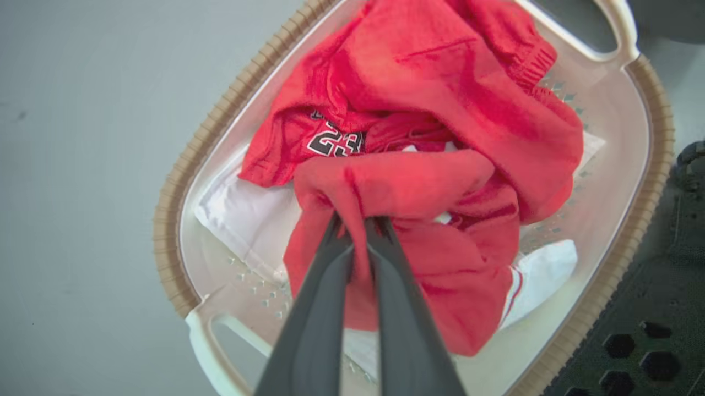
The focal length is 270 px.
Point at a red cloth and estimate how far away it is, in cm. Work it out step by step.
Pixel: (419, 78)
Opposite edges: (284, 84), (535, 221)
Size in pixels = sqrt((535 - 284)^2 + (221 - 84)^2) = 286 px
Physical size: about 19.1 cm
Depth = focal length * physical size / size in pixels = 270 * 19.1 / 286 = 18.0 cm
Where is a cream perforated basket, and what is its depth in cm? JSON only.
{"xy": [606, 83], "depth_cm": 18.7}
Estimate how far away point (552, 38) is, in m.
0.194
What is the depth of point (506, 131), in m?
0.171
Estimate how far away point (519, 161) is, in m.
0.169
